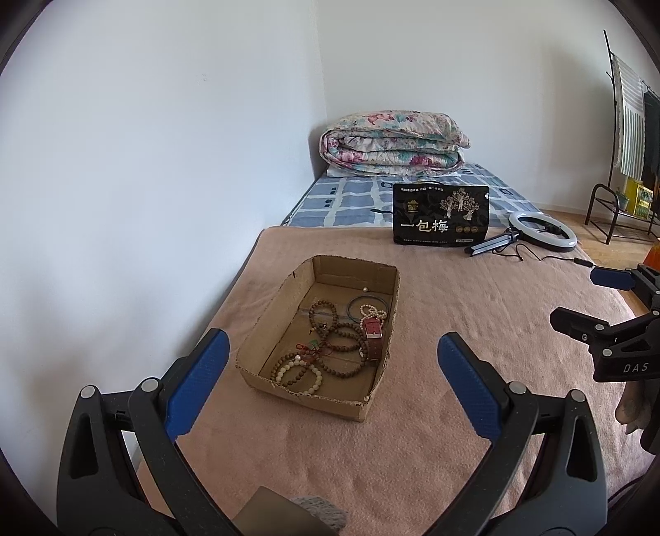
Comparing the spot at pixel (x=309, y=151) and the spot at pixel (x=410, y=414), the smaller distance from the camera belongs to the spot at pixel (x=410, y=414).
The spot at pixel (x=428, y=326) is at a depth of 379 millimeters.
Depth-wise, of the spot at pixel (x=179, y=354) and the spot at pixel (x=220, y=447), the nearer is the spot at pixel (x=220, y=447).
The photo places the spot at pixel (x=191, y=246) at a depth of 404 millimeters.
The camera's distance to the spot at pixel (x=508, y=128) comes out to 1274 millimeters.
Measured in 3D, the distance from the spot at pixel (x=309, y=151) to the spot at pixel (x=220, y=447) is 1151 millimeters.
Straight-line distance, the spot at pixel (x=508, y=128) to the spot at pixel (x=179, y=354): 2058 millimeters.
